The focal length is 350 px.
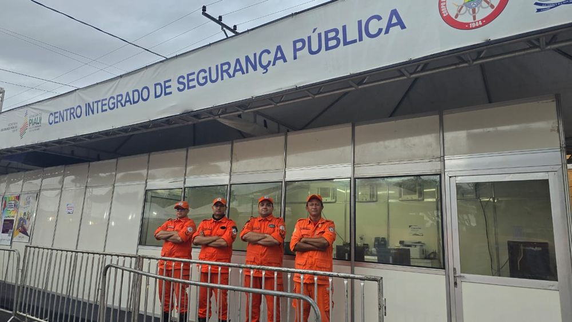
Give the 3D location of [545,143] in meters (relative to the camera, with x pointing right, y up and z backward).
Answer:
(2.61, 0.17, -3.56)

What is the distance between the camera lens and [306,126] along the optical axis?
6023mm

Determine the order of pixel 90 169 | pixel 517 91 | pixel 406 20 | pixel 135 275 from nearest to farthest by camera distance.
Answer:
pixel 406 20
pixel 135 275
pixel 517 91
pixel 90 169

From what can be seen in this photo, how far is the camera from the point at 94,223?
7.66m

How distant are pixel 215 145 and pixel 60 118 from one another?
115 inches

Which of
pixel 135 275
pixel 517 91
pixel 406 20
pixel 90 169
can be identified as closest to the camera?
pixel 406 20

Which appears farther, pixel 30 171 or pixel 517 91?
pixel 30 171

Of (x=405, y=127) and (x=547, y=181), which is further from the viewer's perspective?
(x=405, y=127)

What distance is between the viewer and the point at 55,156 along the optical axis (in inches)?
375

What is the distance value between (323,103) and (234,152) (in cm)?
168

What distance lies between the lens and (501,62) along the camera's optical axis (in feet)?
14.0

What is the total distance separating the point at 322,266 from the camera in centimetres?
408

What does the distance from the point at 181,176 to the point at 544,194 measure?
5399 mm

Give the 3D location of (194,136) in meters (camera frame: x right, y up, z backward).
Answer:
(-1.98, 0.52, -7.71)

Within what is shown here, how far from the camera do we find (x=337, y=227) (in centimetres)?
478

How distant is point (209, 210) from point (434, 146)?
12.3 ft

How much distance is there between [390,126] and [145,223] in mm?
4906

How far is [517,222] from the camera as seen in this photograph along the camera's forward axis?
11.9ft

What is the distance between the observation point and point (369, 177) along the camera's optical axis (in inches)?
180

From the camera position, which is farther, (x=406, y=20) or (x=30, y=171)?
(x=30, y=171)

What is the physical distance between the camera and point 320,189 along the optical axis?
499 centimetres

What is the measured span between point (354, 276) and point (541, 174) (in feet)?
7.30

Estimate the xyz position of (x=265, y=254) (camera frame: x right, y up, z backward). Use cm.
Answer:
(-27, -119, -454)
